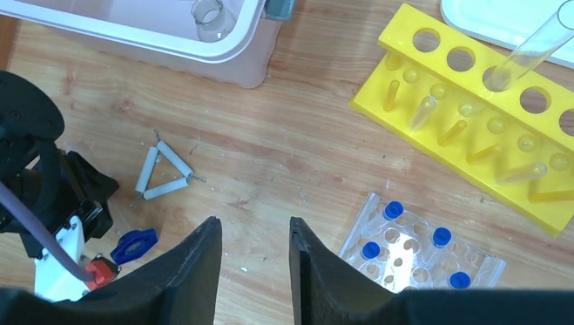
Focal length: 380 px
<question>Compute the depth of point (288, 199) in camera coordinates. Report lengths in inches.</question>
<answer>16.0 in.</answer>
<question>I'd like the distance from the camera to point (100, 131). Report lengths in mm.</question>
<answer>Estimated at 458 mm.</answer>
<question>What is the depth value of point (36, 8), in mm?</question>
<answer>Looks like 321 mm.</answer>
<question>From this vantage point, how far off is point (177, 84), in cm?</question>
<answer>About 45.1 cm.</answer>
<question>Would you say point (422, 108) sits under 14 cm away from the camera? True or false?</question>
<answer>False</answer>
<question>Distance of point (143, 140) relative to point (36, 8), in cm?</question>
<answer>About 17.3 cm, straight-line.</answer>
